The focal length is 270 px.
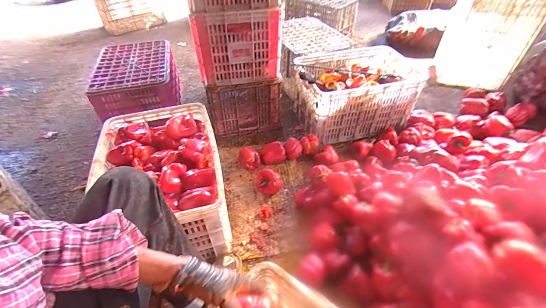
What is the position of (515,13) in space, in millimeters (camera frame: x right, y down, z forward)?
(1200, -690, 1356)

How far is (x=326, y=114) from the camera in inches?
44.34

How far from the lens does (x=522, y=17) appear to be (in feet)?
4.42

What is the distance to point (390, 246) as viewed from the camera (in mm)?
705

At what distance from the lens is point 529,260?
0.54m

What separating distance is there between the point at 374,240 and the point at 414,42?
6.123 ft

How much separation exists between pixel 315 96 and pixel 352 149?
0.900 ft

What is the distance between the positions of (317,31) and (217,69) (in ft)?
2.76

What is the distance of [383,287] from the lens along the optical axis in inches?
26.62

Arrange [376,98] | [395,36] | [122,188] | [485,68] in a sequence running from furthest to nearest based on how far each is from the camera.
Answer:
[395,36] → [485,68] → [376,98] → [122,188]

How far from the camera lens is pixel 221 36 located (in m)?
1.05

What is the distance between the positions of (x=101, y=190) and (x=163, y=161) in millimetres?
398

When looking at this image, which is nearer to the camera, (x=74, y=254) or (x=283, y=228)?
(x=74, y=254)

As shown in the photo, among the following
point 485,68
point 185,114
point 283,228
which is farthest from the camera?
point 485,68

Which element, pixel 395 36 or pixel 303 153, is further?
pixel 395 36

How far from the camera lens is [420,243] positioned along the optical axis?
65.0 cm

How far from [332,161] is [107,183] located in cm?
80.5

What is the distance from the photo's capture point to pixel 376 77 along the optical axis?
4.283 feet

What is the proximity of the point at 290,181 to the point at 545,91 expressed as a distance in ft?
4.37

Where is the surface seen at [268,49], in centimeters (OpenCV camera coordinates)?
(-1.9, -43.6, 114.7)

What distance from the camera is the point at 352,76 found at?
4.220 ft

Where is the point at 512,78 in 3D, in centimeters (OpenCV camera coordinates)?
(127.8, -40.4, 146.4)
